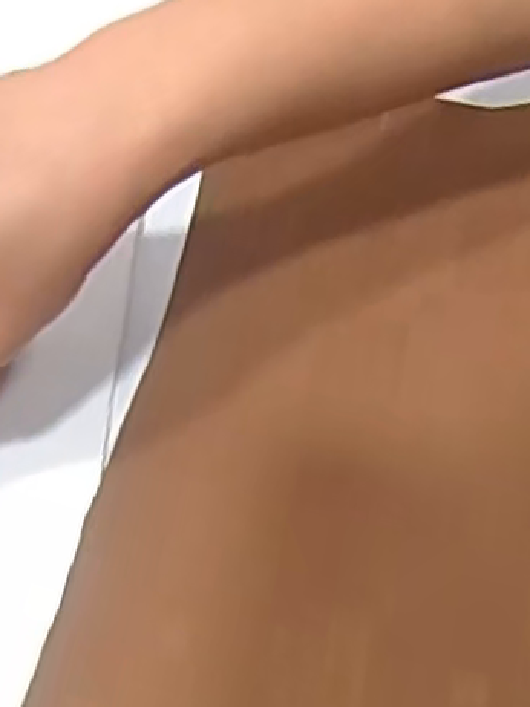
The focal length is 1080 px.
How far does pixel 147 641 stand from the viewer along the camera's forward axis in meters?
0.350

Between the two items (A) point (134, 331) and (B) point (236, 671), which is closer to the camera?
(B) point (236, 671)

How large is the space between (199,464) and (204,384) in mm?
31

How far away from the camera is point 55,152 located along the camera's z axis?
0.278 m

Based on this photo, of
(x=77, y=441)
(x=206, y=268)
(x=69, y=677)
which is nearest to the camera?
(x=69, y=677)

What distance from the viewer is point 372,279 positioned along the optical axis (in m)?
0.419

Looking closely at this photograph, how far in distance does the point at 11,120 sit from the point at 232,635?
0.583 ft

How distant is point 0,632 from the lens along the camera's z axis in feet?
1.136

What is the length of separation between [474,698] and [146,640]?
0.334 ft

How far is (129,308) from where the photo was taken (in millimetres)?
401

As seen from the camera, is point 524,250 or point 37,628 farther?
point 524,250

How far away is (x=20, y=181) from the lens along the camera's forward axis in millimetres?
274

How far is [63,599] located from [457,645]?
0.125 m

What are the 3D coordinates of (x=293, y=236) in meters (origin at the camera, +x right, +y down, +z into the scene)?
(0.011, -0.047, 0.432)

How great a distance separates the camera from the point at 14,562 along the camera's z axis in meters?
0.357

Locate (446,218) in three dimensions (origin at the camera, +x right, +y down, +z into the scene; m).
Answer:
(0.071, -0.054, 0.432)

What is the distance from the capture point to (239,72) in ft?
0.965

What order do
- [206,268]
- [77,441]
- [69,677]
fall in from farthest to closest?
[206,268] > [77,441] > [69,677]

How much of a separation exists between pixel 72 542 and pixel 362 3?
0.194 m

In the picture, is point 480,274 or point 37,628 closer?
point 37,628

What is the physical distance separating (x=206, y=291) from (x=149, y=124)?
0.452ft

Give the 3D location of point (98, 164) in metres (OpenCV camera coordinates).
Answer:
(-0.044, -0.050, 0.279)

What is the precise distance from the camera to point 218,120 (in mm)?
294
